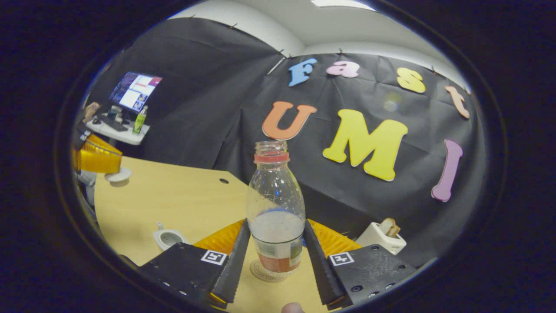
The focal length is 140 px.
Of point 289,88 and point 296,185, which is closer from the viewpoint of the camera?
point 296,185

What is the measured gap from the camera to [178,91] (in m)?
0.774

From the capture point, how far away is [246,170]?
0.893 metres

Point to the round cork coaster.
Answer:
[265, 271]

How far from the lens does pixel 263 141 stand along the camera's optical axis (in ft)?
2.902

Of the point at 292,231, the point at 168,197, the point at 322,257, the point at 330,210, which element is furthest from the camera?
the point at 330,210

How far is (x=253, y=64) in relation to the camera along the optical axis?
3.426 ft

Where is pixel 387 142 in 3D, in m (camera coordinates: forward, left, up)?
(0.480, -0.486, 0.088)

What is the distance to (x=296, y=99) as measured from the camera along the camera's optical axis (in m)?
0.887

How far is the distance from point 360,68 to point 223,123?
3.860 ft

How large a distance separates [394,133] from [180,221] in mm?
897

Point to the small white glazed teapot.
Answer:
(168, 238)

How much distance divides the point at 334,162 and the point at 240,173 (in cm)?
60.6

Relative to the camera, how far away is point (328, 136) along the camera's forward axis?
671 millimetres

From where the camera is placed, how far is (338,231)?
52.2 centimetres

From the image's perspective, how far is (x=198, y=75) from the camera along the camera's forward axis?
79.6cm

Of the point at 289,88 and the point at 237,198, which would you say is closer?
the point at 237,198

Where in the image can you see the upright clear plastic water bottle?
(275, 208)

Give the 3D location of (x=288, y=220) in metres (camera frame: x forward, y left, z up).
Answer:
(0.113, -0.008, -0.061)

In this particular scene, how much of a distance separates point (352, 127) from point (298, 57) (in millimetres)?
1192
